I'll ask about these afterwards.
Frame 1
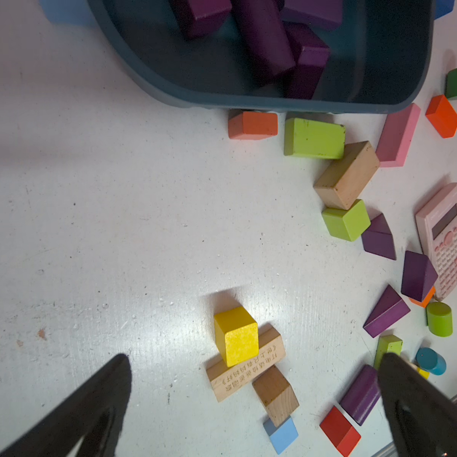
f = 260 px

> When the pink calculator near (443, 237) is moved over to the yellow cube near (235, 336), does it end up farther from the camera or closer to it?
closer
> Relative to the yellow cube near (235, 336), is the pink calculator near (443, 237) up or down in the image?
up
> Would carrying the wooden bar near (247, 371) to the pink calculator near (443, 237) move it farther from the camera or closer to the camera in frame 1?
farther
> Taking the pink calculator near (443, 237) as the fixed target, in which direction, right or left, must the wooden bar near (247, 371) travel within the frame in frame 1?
right
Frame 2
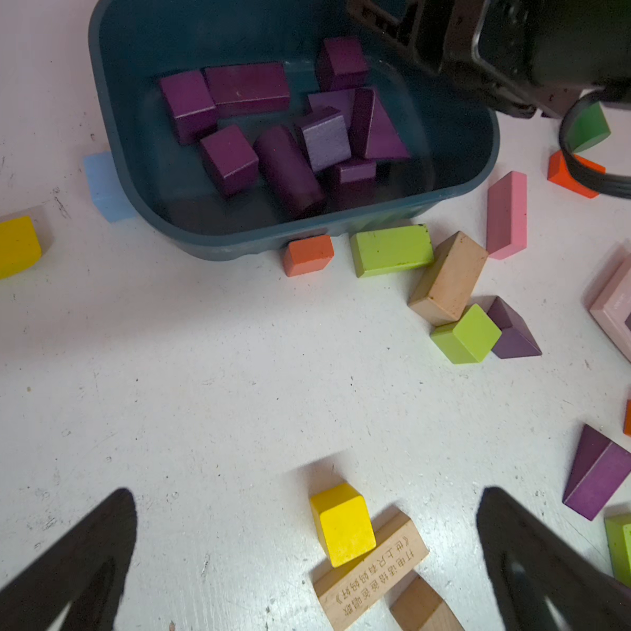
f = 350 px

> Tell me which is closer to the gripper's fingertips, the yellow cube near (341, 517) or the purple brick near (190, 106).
the yellow cube
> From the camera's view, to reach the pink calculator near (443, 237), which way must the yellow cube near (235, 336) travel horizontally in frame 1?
right
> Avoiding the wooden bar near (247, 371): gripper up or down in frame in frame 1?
up
